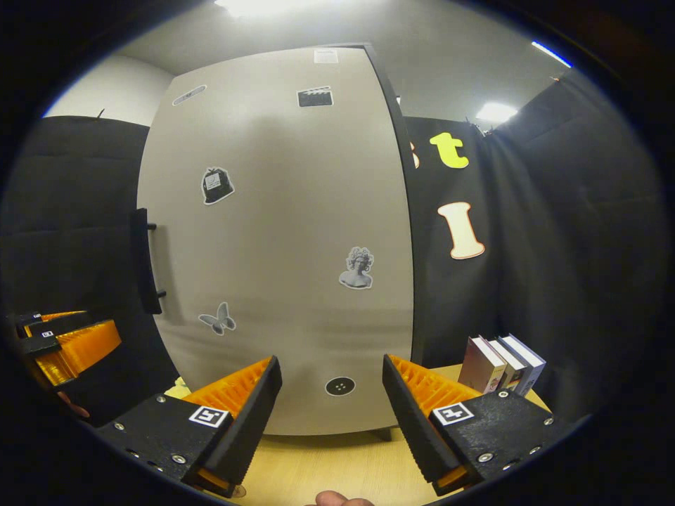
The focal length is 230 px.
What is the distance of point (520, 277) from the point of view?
0.711 metres

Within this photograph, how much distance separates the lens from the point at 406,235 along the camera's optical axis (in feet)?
0.842

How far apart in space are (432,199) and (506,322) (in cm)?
71.7

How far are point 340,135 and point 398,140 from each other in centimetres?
7.3

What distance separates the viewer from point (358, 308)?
0.844ft

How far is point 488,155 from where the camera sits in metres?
0.943

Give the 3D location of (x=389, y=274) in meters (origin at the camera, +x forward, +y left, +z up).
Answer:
(0.257, -0.061, -0.028)

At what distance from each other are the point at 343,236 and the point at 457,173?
103.6 cm

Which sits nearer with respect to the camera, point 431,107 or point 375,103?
point 375,103

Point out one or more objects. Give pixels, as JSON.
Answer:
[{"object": "handle", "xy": [145, 262]}, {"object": "wooden table", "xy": [329, 464]}]

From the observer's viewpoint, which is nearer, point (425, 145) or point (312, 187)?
point (312, 187)

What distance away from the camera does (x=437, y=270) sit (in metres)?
0.848

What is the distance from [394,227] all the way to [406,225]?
16mm

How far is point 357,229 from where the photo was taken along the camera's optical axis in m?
0.251

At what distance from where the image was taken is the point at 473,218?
2.917ft

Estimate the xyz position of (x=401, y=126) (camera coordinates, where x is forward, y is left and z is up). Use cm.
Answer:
(24.4, -8.4, 18.9)

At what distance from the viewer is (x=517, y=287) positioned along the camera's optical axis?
0.719 meters

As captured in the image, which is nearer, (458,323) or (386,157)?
(386,157)
